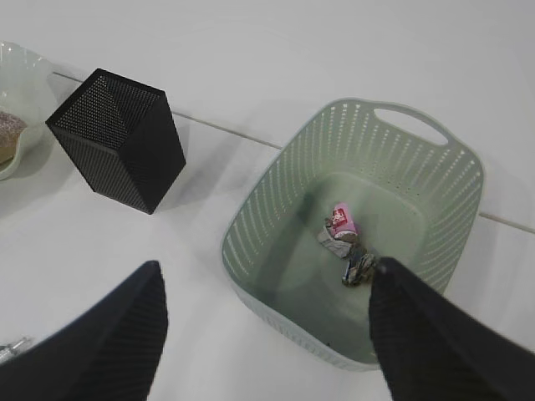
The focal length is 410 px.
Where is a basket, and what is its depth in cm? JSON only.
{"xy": [411, 190], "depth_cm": 40.8}
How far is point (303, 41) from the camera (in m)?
0.55
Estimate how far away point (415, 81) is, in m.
0.51
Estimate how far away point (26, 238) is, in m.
0.40
